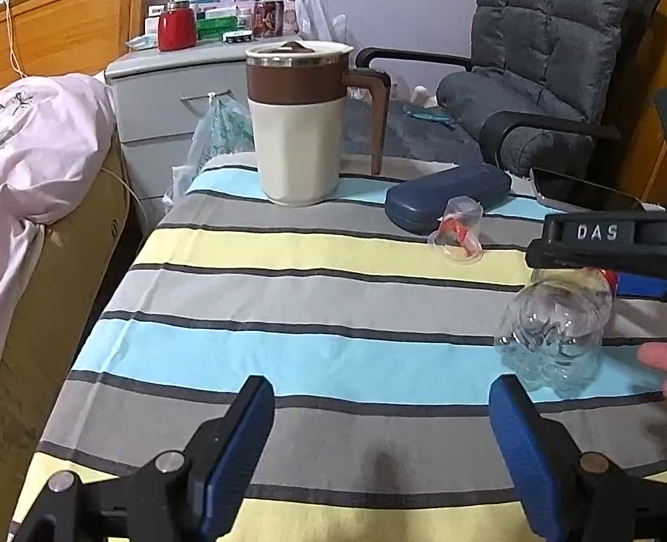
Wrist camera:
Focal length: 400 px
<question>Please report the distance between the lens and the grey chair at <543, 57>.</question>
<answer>0.530 m</answer>
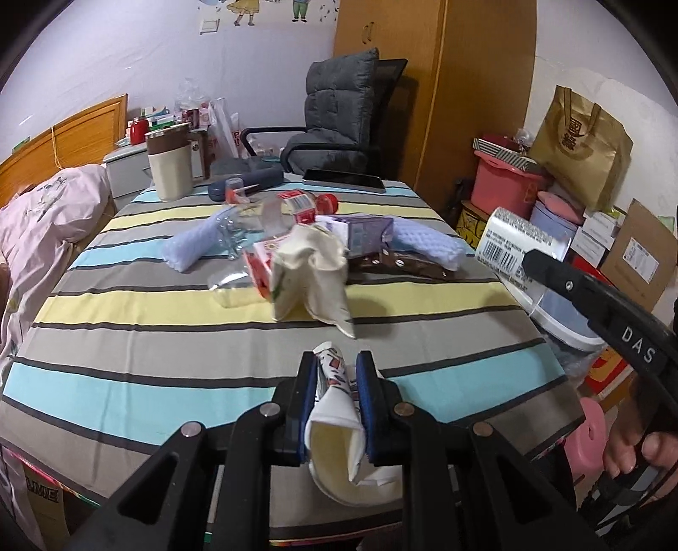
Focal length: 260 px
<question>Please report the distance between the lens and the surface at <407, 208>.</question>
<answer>0.416 m</answer>
